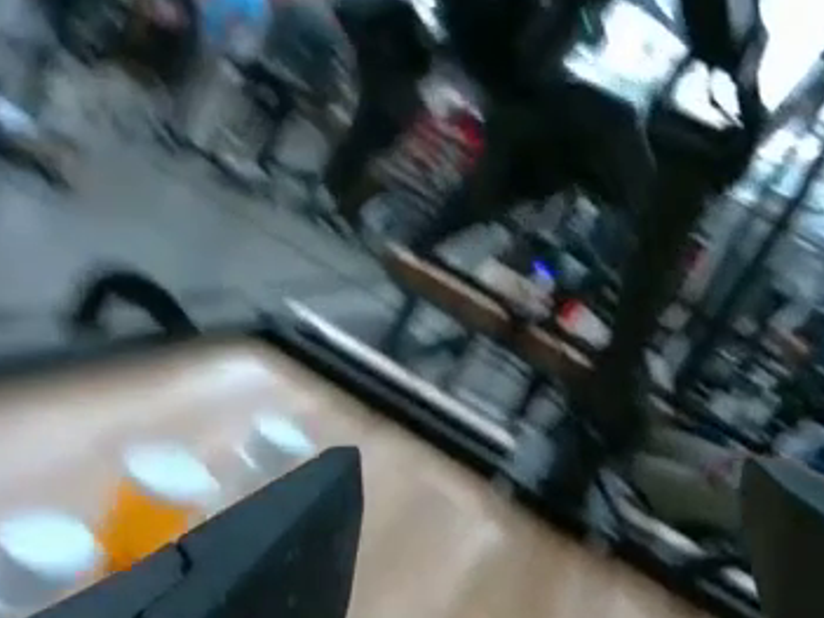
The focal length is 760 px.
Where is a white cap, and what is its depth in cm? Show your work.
Pixel: (167, 471)
Edge pixels: (130, 475), (212, 475)
Apparent span = 212 - 130 = 82 px
True span ~ 4.1 cm
Depth = focal length * true span / apparent span = 760 * 4.1 / 82 = 38.0 cm
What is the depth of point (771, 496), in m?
0.098
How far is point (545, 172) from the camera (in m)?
0.347
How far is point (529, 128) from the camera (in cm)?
33.3
